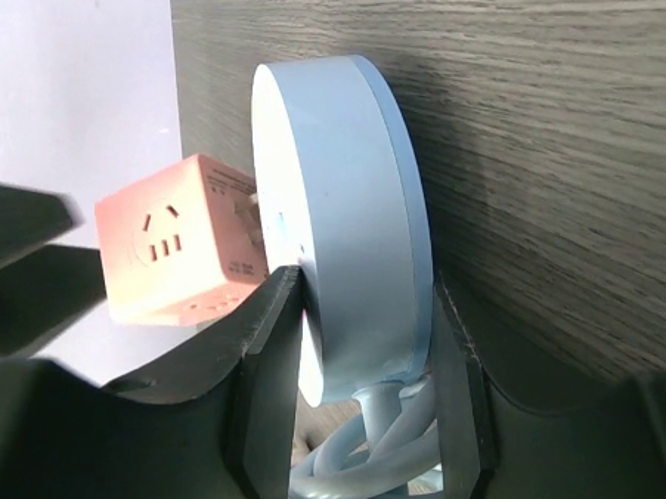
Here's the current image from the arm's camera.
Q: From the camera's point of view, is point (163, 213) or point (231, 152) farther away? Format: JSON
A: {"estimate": "point (231, 152)"}
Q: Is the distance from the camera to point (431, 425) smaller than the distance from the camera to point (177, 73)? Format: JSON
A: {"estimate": true}
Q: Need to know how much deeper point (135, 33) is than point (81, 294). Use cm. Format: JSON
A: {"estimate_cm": 21.0}
